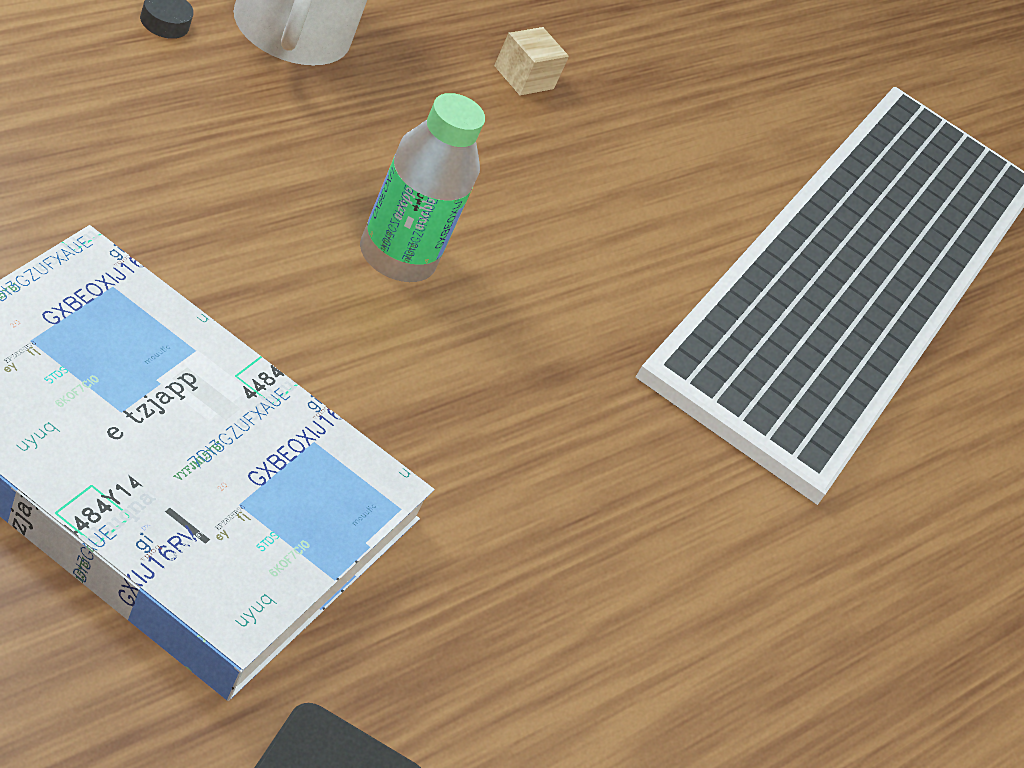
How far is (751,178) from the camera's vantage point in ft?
4.35

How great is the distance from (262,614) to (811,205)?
21.95 inches

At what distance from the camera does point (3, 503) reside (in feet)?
3.00

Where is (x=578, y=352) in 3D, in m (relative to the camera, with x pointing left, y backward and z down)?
(-0.039, -1.144, -0.019)

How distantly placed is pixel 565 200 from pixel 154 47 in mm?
275

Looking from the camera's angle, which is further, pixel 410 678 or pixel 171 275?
pixel 171 275

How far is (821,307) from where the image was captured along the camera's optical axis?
48.34 inches

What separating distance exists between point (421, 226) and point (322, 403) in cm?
14.5

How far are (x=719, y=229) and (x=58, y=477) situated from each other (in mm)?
524

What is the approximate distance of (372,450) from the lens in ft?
3.27

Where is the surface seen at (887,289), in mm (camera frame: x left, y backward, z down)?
(-246, -1266, -62)

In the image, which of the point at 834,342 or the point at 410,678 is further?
the point at 834,342

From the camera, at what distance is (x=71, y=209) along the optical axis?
1076mm

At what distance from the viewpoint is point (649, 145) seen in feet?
4.30

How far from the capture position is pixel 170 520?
36.28 inches

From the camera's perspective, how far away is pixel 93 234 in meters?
1.03
